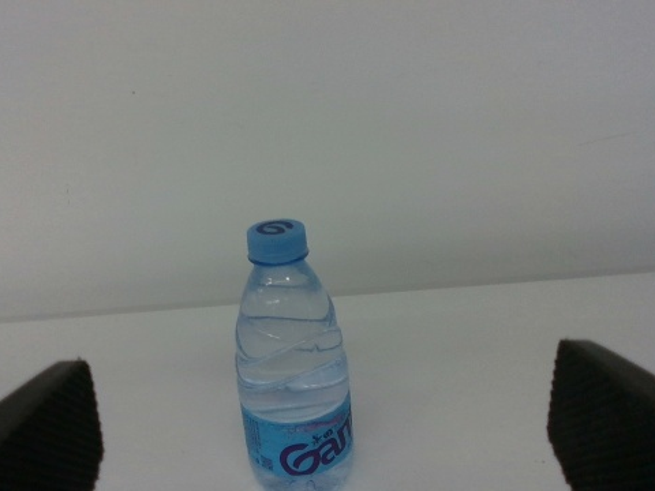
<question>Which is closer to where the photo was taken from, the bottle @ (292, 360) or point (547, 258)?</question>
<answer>The bottle @ (292, 360).</answer>
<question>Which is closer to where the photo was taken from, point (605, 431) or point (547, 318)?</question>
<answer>Point (605, 431).</answer>
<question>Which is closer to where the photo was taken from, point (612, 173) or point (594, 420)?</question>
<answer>Point (594, 420).</answer>
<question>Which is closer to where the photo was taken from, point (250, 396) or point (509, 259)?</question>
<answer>Point (250, 396).</answer>
